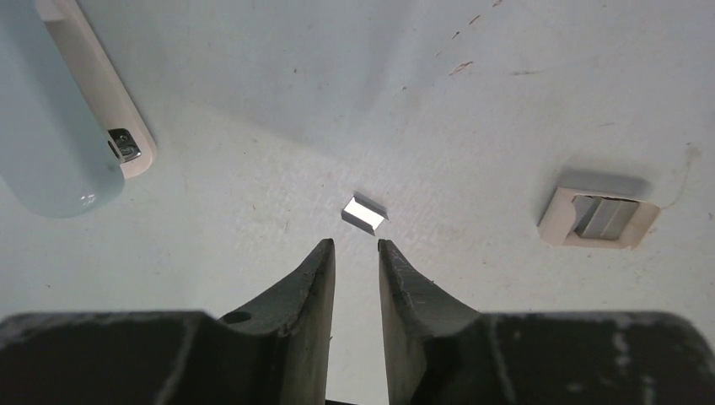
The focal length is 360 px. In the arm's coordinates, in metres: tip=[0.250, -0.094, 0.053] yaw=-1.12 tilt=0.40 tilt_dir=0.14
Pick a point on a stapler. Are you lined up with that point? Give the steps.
Stapler: pixel (51, 143)
Spot straight below the gripper: (344, 195)
Offset right in the picture ≈ -0.095 m
Offset up in the picture ≈ 0.051 m
Picture right, in the arm's axes = (cos(yaw), sin(yaw)) = (cos(-1.12), sin(-1.12)) = (0.436, -0.900)
Picture up, in the arm's axes = (-sin(yaw), cos(yaw)) = (0.900, 0.436)
Move = offset right * picture right + offset up * picture up = -0.095 * (0.436, -0.900) + 0.051 * (0.900, 0.436) = (0.004, 0.108) m
New position = tip + move = (0.250, -0.094) + (0.004, 0.108) = (0.254, 0.014) m
Length of the move = sqrt(0.004^2 + 0.108^2) = 0.108 m
Lined up (within 0.02 m)? 0.108 >= 0.02, so no
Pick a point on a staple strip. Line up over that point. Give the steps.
Staple strip: pixel (364, 213)
Spot straight below the gripper: (344, 195)
Offset right in the picture ≈ 0.011 m
Offset up in the picture ≈ -0.012 m
Picture right, in the arm's axes = (cos(yaw), sin(yaw)) = (cos(-1.12), sin(-1.12)) = (0.436, -0.900)
Picture up, in the arm's axes = (-sin(yaw), cos(yaw)) = (0.900, 0.436)
Move = offset right * picture right + offset up * picture up = 0.011 * (0.436, -0.900) + (-0.012) * (0.900, 0.436) = (-0.006, -0.015) m
New position = tip + move = (0.250, -0.094) + (-0.006, -0.015) = (0.244, -0.109) m
Length of the move = sqrt((-0.006)^2 + (-0.015)^2) = 0.016 m
Lined up already (within 0.02 m)? 0.016 < 0.02, so yes
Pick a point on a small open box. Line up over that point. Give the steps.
Small open box: pixel (599, 218)
Spot straight below the gripper: (344, 195)
Offset right in the picture ≈ 0.147 m
Offset up in the picture ≈ -0.021 m
Picture right, in the arm's axes = (cos(yaw), sin(yaw)) = (cos(-1.12), sin(-1.12)) = (0.436, -0.900)
Picture up, in the arm's axes = (-sin(yaw), cos(yaw)) = (0.900, 0.436)
Move = offset right * picture right + offset up * picture up = 0.147 * (0.436, -0.900) + (-0.021) * (0.900, 0.436) = (0.045, -0.141) m
New position = tip + move = (0.250, -0.094) + (0.045, -0.141) = (0.295, -0.235) m
Length of the move = sqrt(0.045^2 + (-0.141)^2) = 0.148 m
Lined up already (within 0.02 m)? 0.148 >= 0.02, so no
